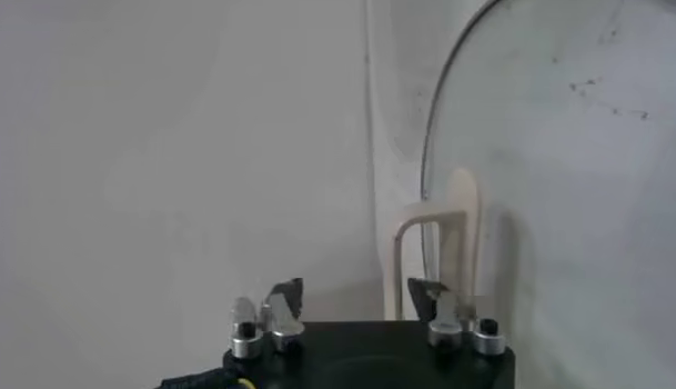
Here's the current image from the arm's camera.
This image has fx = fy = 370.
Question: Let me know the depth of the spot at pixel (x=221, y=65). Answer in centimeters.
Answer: Approximately 56.5 cm.

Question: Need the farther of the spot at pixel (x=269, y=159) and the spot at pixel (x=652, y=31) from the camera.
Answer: The spot at pixel (x=269, y=159).

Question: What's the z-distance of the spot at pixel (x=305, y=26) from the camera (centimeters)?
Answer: Approximately 56.0 cm.

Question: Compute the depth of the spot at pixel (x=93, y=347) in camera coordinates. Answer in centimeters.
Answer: Approximately 68.2 cm.

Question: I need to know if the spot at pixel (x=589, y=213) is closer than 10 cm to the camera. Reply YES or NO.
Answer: NO.

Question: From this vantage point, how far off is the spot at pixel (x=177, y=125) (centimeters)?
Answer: Approximately 58.3 cm.

